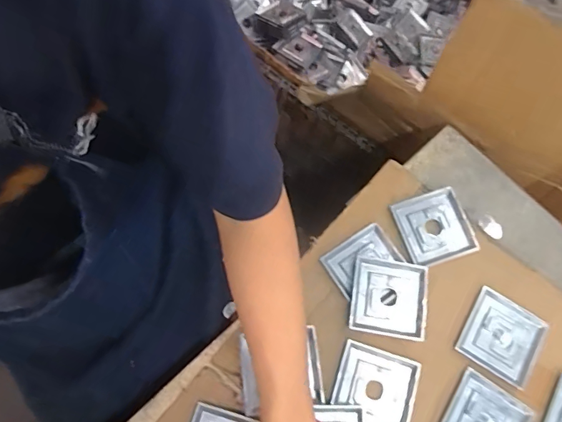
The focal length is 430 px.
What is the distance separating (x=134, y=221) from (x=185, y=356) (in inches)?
6.93

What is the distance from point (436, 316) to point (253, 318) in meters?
0.26

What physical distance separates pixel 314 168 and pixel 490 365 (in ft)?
1.75

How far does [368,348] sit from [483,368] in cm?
14.1

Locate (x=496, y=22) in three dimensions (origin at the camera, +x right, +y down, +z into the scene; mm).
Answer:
(294, -257, 589)

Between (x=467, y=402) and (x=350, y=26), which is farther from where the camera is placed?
(x=350, y=26)

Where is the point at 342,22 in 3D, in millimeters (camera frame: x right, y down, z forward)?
(153, -470, 1074)

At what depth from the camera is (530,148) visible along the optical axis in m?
0.69

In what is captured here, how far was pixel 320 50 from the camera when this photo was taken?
3.260 feet

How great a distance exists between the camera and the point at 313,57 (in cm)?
99.0

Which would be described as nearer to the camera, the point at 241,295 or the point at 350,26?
the point at 241,295

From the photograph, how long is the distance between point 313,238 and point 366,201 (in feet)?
0.29

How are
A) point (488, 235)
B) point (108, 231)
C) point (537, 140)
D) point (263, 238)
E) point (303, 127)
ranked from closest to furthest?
point (263, 238)
point (108, 231)
point (488, 235)
point (537, 140)
point (303, 127)

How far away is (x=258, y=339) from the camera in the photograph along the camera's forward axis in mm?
378

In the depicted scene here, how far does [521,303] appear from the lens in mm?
544

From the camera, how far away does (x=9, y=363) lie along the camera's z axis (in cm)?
51.9

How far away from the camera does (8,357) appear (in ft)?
1.69

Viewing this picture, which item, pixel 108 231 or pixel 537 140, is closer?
pixel 108 231

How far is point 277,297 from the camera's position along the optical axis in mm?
377

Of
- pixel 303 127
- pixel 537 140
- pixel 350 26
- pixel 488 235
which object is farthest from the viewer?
pixel 350 26

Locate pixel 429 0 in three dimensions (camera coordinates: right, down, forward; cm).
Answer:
(42.4, -60.1, 123.4)

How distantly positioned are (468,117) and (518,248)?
0.23 m

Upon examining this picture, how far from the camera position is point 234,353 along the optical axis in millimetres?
505
